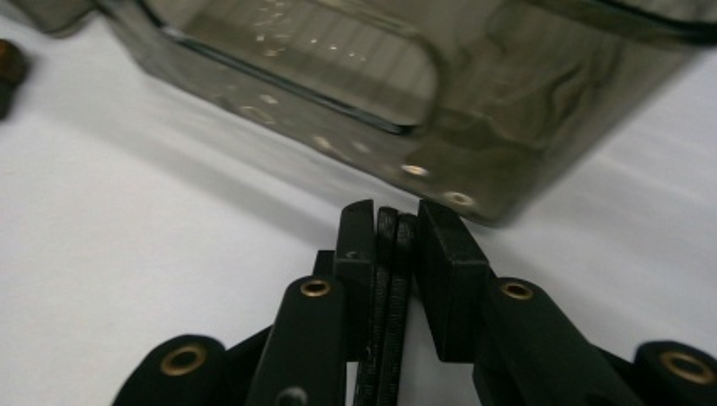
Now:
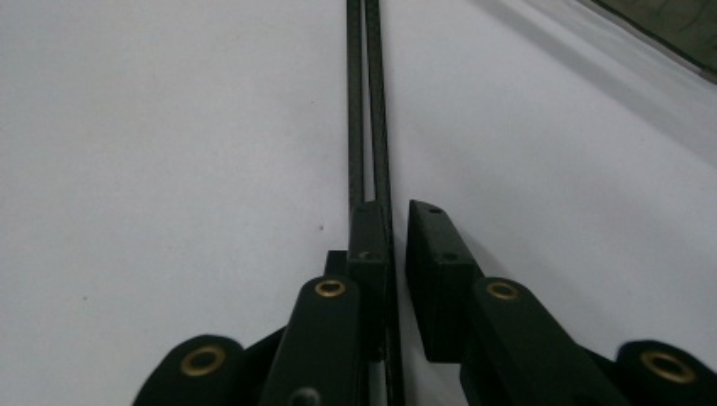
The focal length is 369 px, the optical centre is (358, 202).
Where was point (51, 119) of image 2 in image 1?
out of view
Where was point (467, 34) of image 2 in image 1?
[197, 242]
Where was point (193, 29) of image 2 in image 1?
out of view
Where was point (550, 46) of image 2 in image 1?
[296, 233]
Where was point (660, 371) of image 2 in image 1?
on the gripper
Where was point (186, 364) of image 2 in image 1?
on the gripper
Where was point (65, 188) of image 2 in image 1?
out of view
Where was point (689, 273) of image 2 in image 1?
out of view
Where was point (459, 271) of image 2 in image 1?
on the gripper
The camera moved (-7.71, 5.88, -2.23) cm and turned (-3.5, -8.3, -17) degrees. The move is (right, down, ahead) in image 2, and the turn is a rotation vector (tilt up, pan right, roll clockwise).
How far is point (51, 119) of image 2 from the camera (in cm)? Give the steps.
Same point in image 1: out of view, so can't triangulate
Depth by eye ≈ 14.2 cm
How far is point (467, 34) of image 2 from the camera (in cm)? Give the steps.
Same point in image 1: (197, 242)
Lens distortion: small
Without the rotation = (197, 242) rotated by (3.5, 8.3, 17) degrees = (256, 180)
Disparity in x = 256 - 467 = -211 px
Pixels from centre = 256 - 358 = -102 px
Depth = (focal length × move right - pixels from centre × move ahead) / disparity = (369 × (-7.71) - (-102) × (-2.23)) / (-211) = (-2844.99 - 227.46) / (-211) = -3072.45 / (-211) = 14.6 cm
